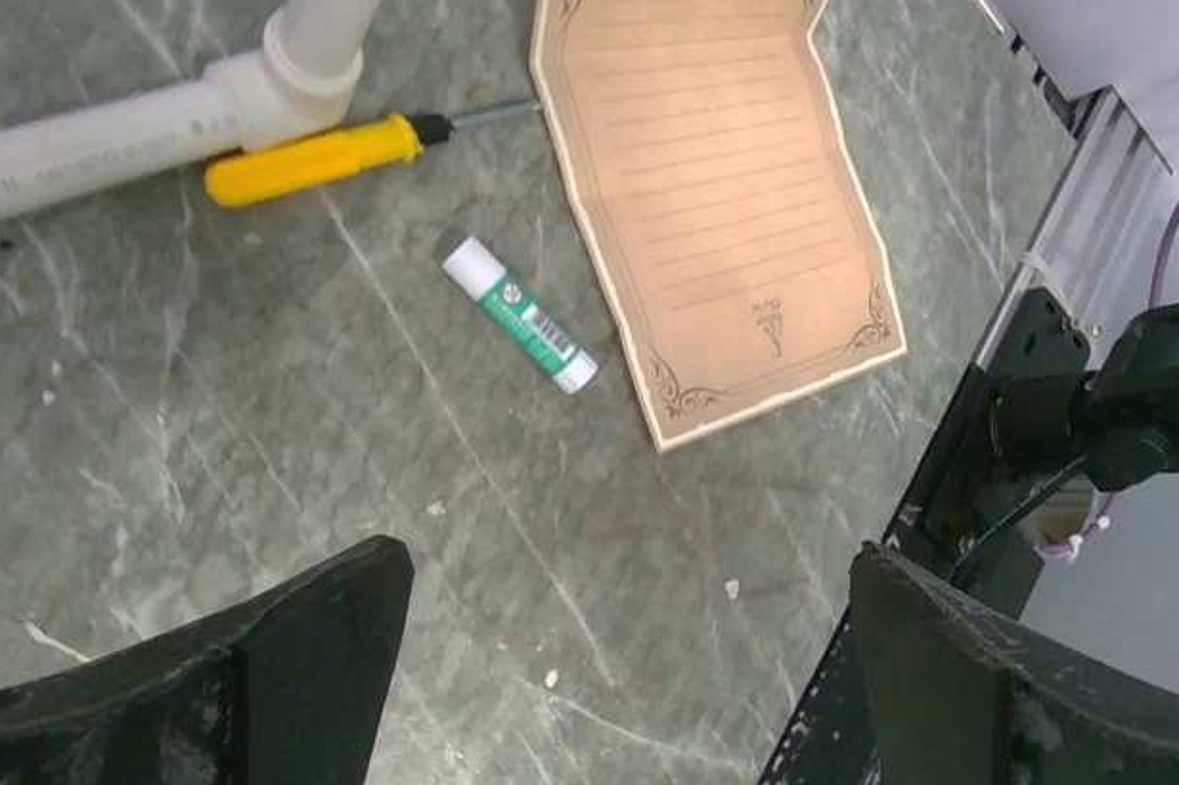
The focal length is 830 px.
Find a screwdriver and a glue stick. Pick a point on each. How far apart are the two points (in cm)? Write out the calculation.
Screwdriver: pixel (259, 175), depth: about 31.6 cm
Glue stick: pixel (490, 284), depth: about 36.0 cm
Offset across the image: about 8.8 cm
Depth offset = 36.0 - 31.6 = 4.4 cm
Total distance = sqrt(offset across the image^2 + depth offset^2) = sqrt(8.8^2 + 4.4^2) = 9.8 cm
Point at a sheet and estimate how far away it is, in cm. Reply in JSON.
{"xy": [732, 240], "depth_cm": 44.3}
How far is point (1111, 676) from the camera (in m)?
0.087
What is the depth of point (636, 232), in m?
0.415
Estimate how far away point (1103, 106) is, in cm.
61.6
